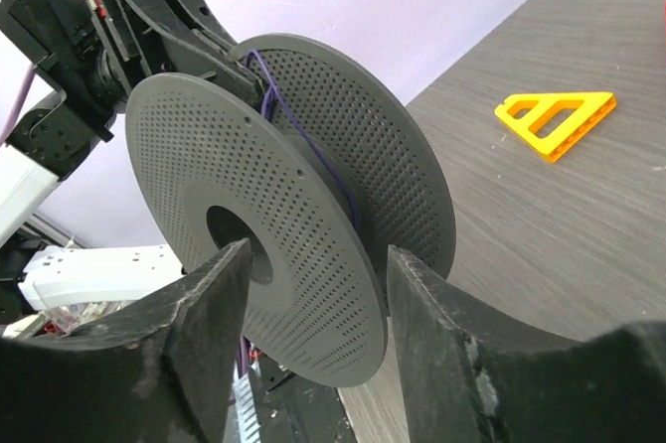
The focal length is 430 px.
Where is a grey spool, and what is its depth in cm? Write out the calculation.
Pixel: (231, 185)
Endpoints: (137, 86), (379, 365)
Apparent span = √((379 − 137)² + (365 − 86)²) = 369 px
Real span ≈ 18.0 cm
Depth = focal length × real span ÷ apparent span = 430 × 18.0 ÷ 369 = 21.0 cm
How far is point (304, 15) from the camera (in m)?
0.716
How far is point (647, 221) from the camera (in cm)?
36.0
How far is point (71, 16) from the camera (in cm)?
31.5
